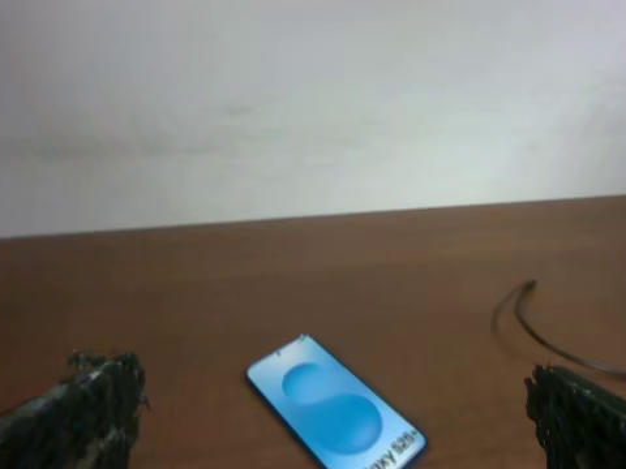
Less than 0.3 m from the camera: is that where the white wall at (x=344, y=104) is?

No.

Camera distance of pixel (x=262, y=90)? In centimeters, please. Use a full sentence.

From the lens, pixel (x=262, y=90) is about 57.4 cm away.

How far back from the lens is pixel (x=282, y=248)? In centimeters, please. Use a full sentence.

Pixel (x=282, y=248) lies at roughly 59.3 cm from the camera.

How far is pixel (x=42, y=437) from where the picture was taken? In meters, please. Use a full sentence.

Pixel (x=42, y=437) sits 0.069 m from the camera.

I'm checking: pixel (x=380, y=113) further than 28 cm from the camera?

Yes.

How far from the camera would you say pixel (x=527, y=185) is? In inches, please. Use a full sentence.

In this image, the depth of pixel (x=527, y=185) is roughly 26.3 in.

